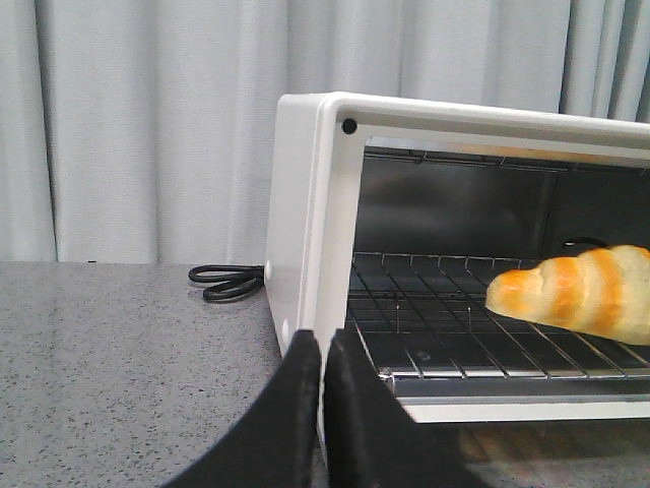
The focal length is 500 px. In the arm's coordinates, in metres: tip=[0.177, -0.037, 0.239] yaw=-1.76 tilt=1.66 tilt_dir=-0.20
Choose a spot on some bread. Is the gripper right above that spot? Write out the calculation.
Bread: pixel (594, 292)
Spot straight below the gripper: below the image
Error right in the image ~ 0.159 m
Error up in the image ~ 0.164 m
Image right, in the arm's axes = (cos(yaw), sin(yaw)) = (cos(-1.76), sin(-1.76)) = (-0.188, -0.982)
Image up, in the arm's axes = (-sin(yaw), cos(yaw)) = (0.982, -0.188)
Move = error right * image right + error up * image up = 0.159 * (-0.188, -0.982) + 0.164 * (0.982, -0.188) = (0.131, -0.187) m
Goal = tip + move = (0.177, -0.037) + (0.131, -0.187) = (0.308, -0.224) m
Length of the move = sqrt(0.131**2 + (-0.187)**2) = 0.228 m
Lined up (within 0.02 m)? 0.228 >= 0.02, so no
